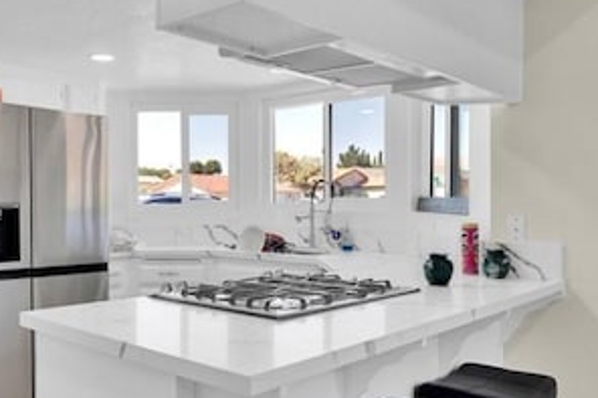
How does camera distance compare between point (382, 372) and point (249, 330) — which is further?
point (382, 372)

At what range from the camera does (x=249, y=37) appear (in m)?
1.77

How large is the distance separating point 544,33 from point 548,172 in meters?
0.59

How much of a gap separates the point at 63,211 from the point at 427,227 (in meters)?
2.31

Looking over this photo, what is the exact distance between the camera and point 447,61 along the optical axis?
224cm

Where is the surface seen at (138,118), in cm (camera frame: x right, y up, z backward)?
(-134, 67, -525)

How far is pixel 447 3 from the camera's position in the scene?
228 centimetres

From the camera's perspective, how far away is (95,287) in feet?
13.0

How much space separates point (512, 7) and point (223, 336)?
77.2 inches

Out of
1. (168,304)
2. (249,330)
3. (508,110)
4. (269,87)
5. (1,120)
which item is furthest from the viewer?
(269,87)

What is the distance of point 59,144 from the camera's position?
3.78 metres

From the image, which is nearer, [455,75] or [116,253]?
[455,75]

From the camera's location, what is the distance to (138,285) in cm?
470

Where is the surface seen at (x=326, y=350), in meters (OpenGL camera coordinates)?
(0.06, -0.34, -1.47)

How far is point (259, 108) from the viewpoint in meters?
5.26

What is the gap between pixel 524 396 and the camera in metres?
2.14

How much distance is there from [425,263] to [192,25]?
1.54 metres

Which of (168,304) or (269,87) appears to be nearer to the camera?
(168,304)

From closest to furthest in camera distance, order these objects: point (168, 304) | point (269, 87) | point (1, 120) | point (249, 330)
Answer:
point (249, 330), point (168, 304), point (1, 120), point (269, 87)

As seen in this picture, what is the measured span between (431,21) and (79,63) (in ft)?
8.84

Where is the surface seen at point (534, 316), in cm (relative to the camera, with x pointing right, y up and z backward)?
(99, -50, -284)

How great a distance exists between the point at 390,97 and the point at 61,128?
7.15 feet

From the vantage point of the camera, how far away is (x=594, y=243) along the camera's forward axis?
2.71 meters
